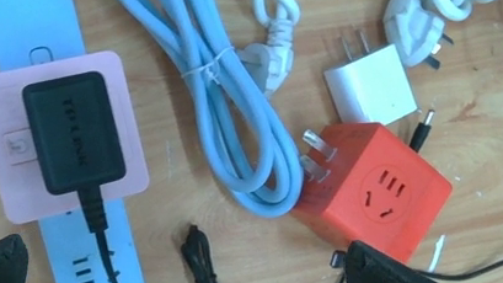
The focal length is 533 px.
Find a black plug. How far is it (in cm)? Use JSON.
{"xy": [74, 130], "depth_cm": 16.5}
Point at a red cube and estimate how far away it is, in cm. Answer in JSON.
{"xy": [374, 190], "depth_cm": 27.5}
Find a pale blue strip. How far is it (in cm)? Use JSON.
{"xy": [29, 21], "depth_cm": 25.8}
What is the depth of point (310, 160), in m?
0.288
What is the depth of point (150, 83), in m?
0.303
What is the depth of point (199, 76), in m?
0.279
